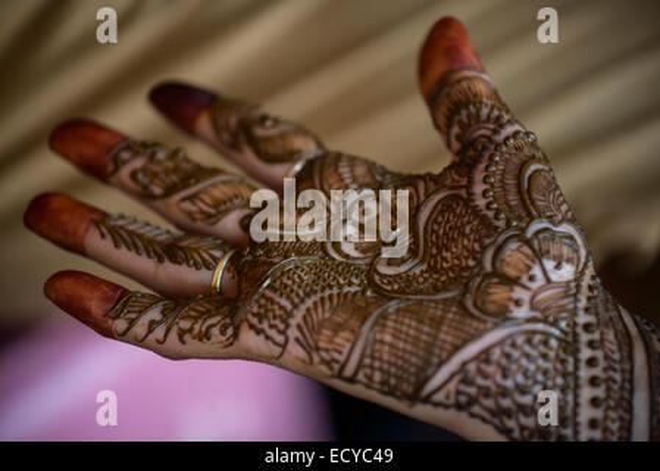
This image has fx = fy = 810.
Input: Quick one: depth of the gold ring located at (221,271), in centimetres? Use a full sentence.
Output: From where the picture was taken, the gold ring located at (221,271) is about 30 cm away.
